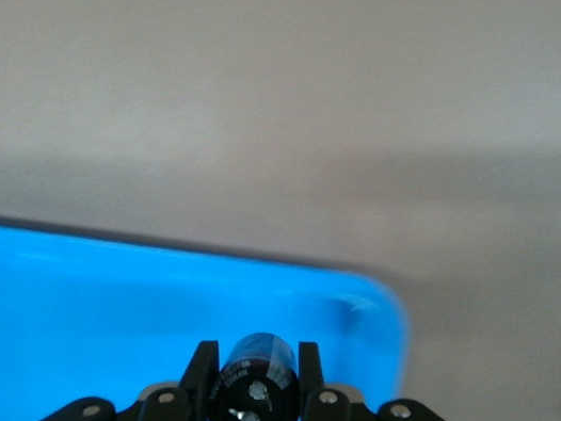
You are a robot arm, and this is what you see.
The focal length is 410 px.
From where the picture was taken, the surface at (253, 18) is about 10 in away.
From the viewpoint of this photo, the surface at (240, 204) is 10 in away.
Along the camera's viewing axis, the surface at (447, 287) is 10 in out.
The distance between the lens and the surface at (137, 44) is 10 in.
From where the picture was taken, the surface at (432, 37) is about 9 in away.
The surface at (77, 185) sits 10 in from the camera.
